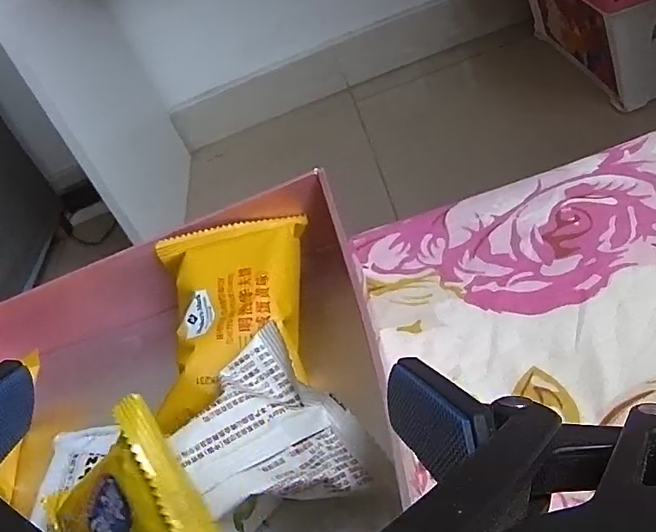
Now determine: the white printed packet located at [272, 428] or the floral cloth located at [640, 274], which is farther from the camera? the floral cloth
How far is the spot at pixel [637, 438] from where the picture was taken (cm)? 8 cm
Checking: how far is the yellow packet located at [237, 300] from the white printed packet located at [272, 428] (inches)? 3 in
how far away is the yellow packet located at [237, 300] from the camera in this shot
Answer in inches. 10 in
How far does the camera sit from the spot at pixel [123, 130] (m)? 0.87 m
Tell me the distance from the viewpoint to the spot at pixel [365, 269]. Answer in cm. 31 cm
